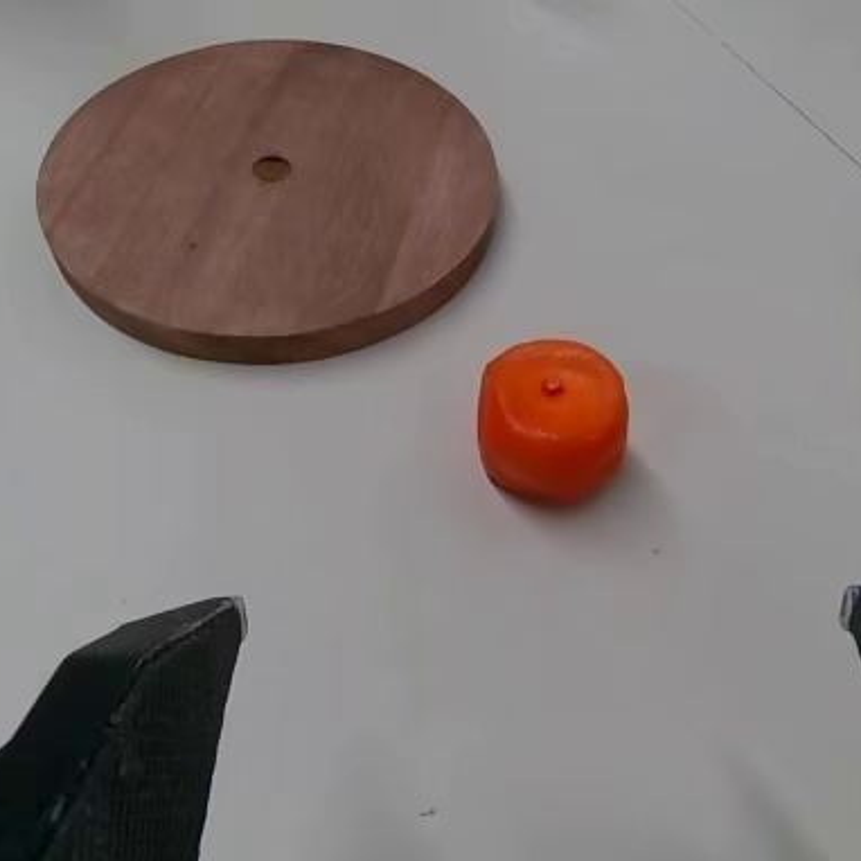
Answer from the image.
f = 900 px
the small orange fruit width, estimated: 3.5 centimetres
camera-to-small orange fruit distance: 21.3 centimetres
